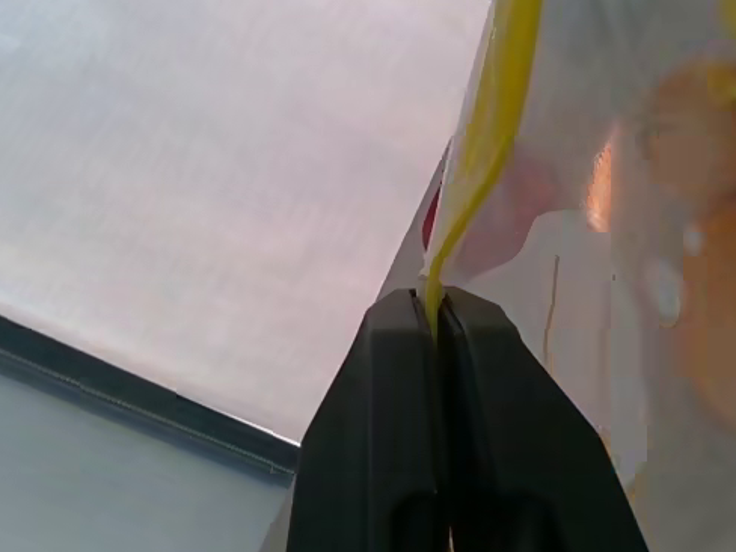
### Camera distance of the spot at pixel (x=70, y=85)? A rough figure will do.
About 29 inches.

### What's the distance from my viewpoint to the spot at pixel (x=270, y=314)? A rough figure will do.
About 31 inches.

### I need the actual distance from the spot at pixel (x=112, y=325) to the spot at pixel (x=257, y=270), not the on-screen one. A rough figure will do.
About 7 inches.

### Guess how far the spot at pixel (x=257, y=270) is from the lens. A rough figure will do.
About 31 inches.

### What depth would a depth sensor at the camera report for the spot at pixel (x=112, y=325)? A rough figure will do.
About 29 inches.

